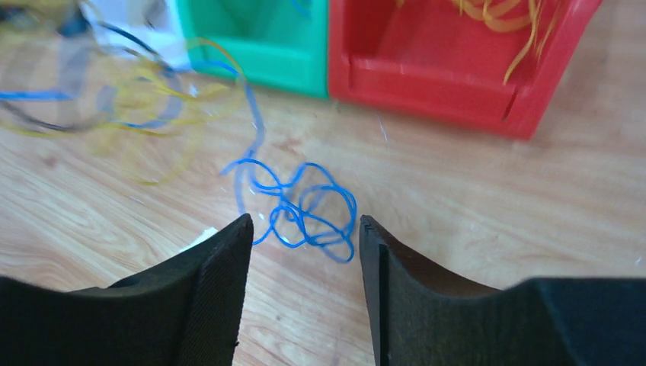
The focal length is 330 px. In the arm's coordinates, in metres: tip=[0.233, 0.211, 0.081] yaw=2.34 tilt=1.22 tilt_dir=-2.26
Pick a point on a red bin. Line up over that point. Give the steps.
Red bin: at (433, 59)
Where the gripper would land: (344, 246)
Offset right in the picture ≈ 0.069 m
Offset up in the picture ≈ 0.125 m
Picture right, in the arm's axes = (cos(yaw), sin(yaw)) = (cos(2.34), sin(2.34)) = (-0.696, 0.718)
Picture up, in the arm's axes = (-sin(yaw), cos(yaw)) = (-0.718, -0.696)
Move = offset right · picture right + offset up · picture up = 0.069 · (-0.696, 0.718) + 0.125 · (-0.718, -0.696) = (-0.138, -0.037) m
New position = tip + move = (0.233, 0.211) + (-0.138, -0.037) = (0.095, 0.174) m
Distance to move = √((-0.138)² + (-0.037)²) = 0.143 m
Lined up to begin with (within 0.02 m)? 0.143 ≥ 0.02, so no
